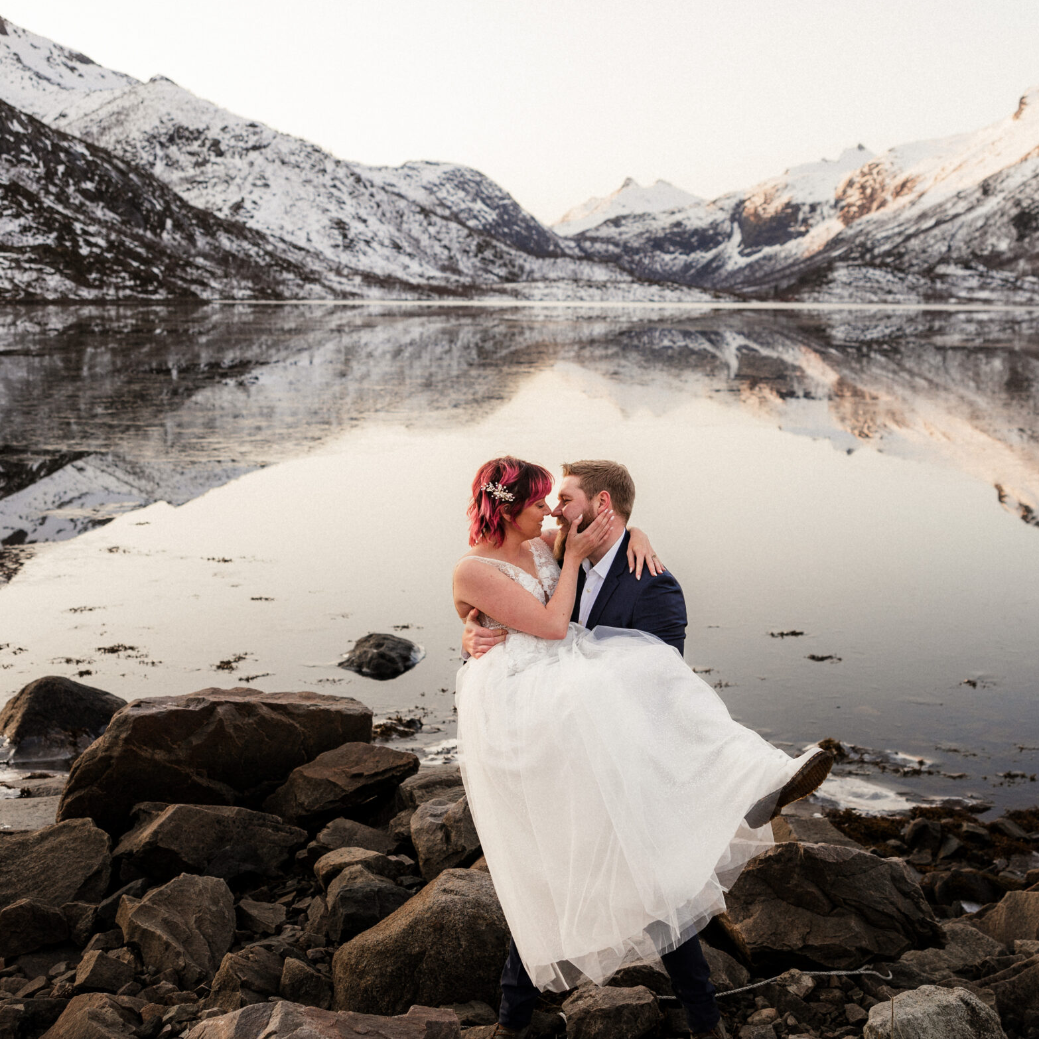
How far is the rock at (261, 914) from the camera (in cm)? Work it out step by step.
Edges: (236, 912), (285, 921)
True size ≈ 30.8 cm
Size in the image = √((285 − 236)² + (921 − 912)²) = 50 px
Focal length ≈ 1100 px
Depth = focal length × true size / size in the image = 1100 × 30.8 / 50 = 677.6 cm
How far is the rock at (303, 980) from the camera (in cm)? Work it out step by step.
Edges: (279, 983), (332, 983)
True size ≈ 28.5 cm
Size in the image = 332 − 279 = 53 px
Depth = focal length × true size / size in the image = 1100 × 28.5 / 53 = 591.5 cm
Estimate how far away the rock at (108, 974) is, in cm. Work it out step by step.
Edges: (76, 970), (134, 970)
True size ≈ 30.8 cm
Size in the image = 134 − 76 = 58 px
Depth = focal length × true size / size in the image = 1100 × 30.8 / 58 = 584.1 cm
